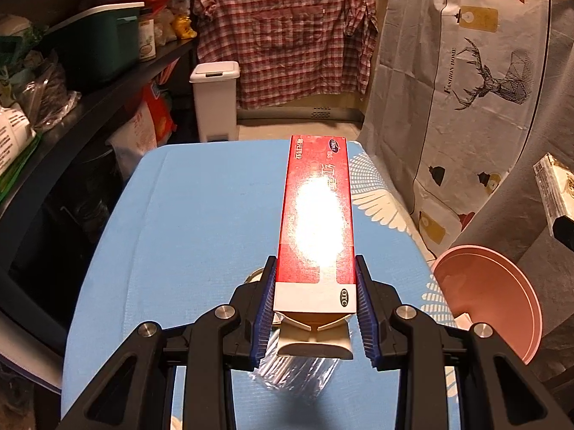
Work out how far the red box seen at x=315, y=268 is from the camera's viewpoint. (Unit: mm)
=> 108mm
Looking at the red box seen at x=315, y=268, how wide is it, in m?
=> 0.03m
